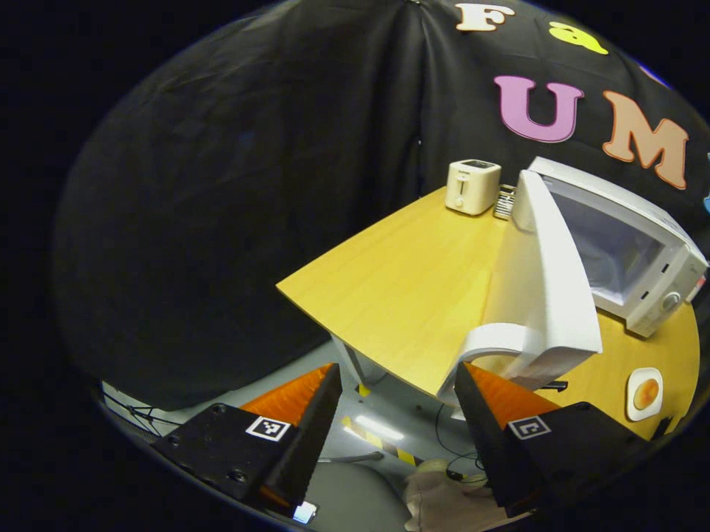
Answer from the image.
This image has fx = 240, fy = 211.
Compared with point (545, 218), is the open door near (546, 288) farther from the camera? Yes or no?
No
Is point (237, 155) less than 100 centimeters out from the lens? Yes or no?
Yes
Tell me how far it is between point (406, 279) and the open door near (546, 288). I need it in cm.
34.2 centimeters
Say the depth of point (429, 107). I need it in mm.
690 millimeters
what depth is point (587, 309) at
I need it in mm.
72 millimeters
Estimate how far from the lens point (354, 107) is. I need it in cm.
57.0 centimeters
